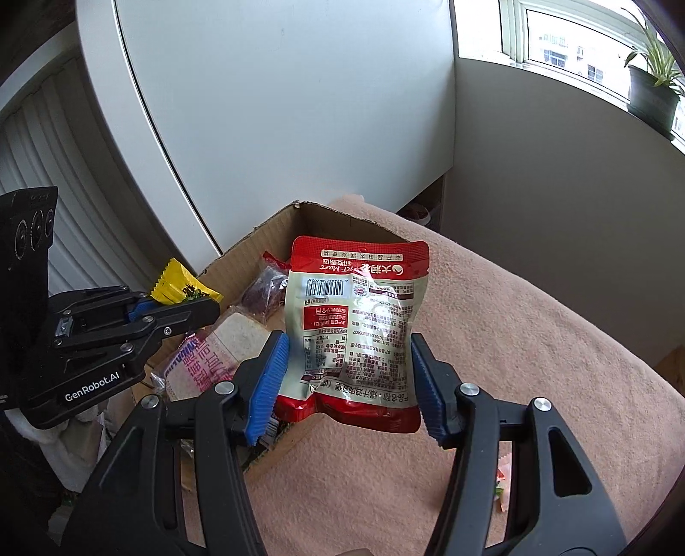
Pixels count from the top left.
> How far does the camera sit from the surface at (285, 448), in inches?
The surface at (285, 448) sits about 6 in away.
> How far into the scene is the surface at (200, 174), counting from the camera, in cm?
Depth: 23 cm.
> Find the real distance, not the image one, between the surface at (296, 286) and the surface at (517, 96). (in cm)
Estimated: 62 cm.
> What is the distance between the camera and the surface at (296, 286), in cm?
Looks like 12 cm.
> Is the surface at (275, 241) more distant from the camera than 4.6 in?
yes
